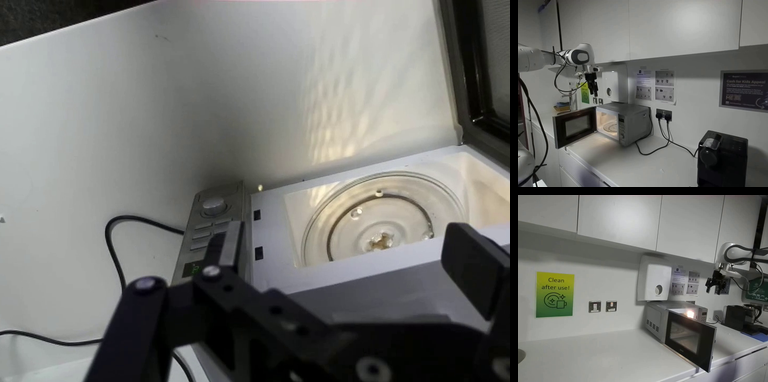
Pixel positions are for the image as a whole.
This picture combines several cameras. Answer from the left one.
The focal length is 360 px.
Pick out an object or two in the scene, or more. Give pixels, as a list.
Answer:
- glass turntable (383,217)

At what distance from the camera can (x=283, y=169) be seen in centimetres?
57.9

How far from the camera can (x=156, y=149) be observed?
0.560 metres

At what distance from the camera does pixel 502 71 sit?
0.415m

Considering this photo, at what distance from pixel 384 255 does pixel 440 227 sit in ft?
0.862

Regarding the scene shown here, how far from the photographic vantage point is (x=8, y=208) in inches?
23.60

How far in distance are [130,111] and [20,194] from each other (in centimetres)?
23.0

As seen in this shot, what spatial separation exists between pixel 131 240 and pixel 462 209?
21.49 inches

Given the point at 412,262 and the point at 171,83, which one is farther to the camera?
the point at 171,83

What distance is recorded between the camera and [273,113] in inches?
21.18

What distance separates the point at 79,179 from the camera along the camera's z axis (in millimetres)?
580

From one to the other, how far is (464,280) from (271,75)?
16.72 inches

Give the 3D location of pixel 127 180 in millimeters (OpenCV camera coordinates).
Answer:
(-199, -17, 582)

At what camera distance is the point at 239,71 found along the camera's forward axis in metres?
0.511

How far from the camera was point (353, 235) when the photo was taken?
592 mm

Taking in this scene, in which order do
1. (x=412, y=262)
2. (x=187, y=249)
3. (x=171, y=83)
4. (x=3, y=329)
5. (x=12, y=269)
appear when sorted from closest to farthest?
(x=412, y=262) < (x=187, y=249) < (x=171, y=83) < (x=12, y=269) < (x=3, y=329)

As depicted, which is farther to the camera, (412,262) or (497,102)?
(497,102)

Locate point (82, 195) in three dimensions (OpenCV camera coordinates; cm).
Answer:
(-27.4, 0.7, 59.3)
